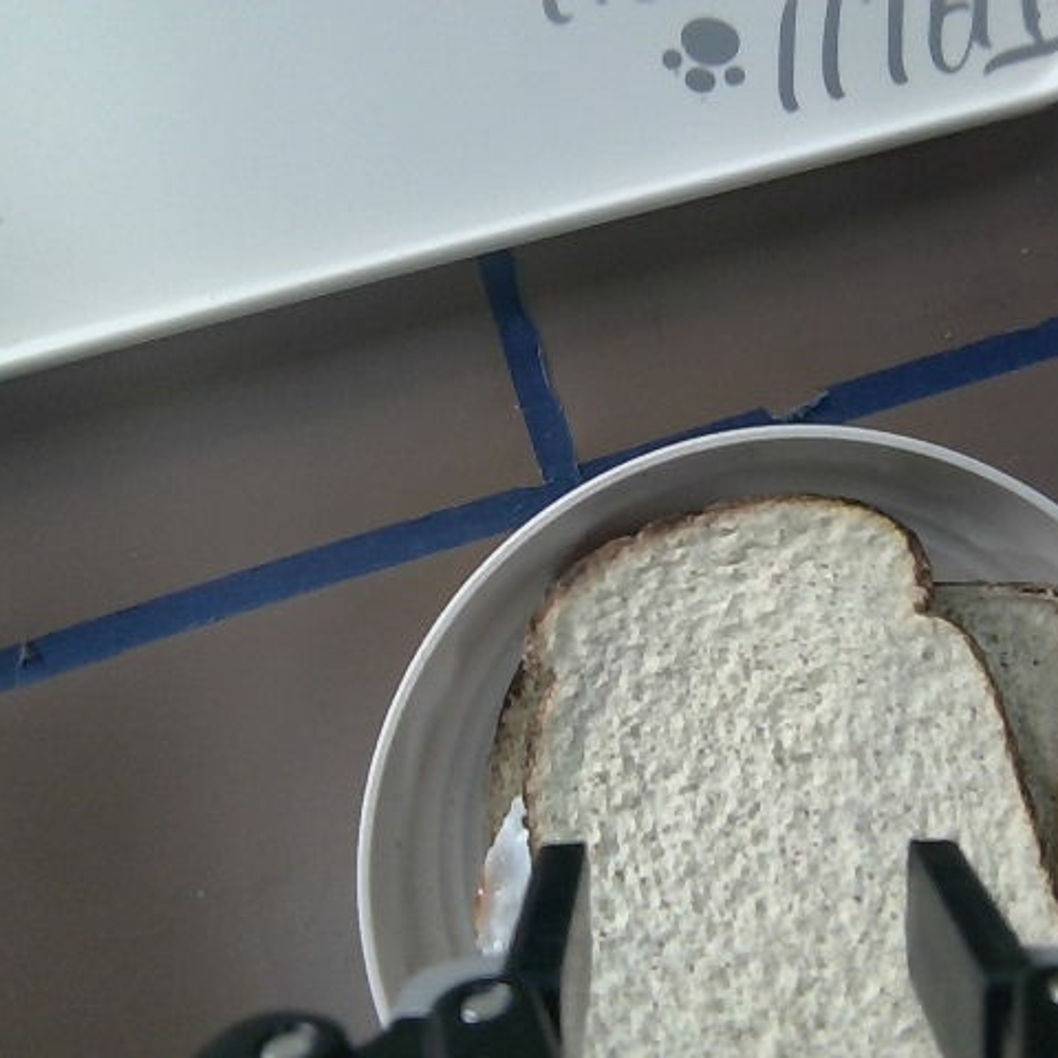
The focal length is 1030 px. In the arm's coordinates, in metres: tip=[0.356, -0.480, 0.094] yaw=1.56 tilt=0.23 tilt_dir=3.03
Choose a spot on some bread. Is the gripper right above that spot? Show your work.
Bread: at (776, 748)
Going straight down, the gripper lands at: (725, 841)
Error right in the picture: about 0.011 m
Error up in the picture: about 0.018 m
Picture right, in the arm's axes = (cos(yaw), sin(yaw)) = (cos(1.56), sin(1.56)) = (0.011, 1.000)
Picture up, in the arm's axes = (-sin(yaw), cos(yaw)) = (-1.000, 0.011)
Move = error right * picture right + error up * picture up = 0.011 * (0.011, 1.000) + 0.018 * (-1.000, 0.011) = (-0.018, 0.011) m
Target = tip + move = (0.356, -0.480) + (-0.018, 0.011) = (0.338, -0.469) m
Length of the move = sqrt((-0.018)^2 + 0.011^2) = 0.021 m
Lined up (within 0.02 m)? 0.021 >= 0.02, so no
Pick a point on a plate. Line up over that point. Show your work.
Plate: at (437, 774)
Going straight down, the gripper lands at: (725, 841)
Error right in the picture: about -0.064 m
Error up in the picture: about 0.011 m
Picture right, in the arm's axes = (cos(yaw), sin(yaw)) = (cos(1.56), sin(1.56)) = (0.011, 1.000)
Picture up, in the arm's axes = (-sin(yaw), cos(yaw)) = (-1.000, 0.011)
Move = error right * picture right + error up * picture up = -0.064 * (0.011, 1.000) + 0.011 * (-1.000, 0.011) = (-0.012, -0.064) m
Target = tip + move = (0.356, -0.480) + (-0.012, -0.064) = (0.344, -0.544) m
Length of the move = sqrt((-0.012)^2 + (-0.064)^2) = 0.065 m
Lined up before moving (within 0.02 m)? 0.065 >= 0.02, so no
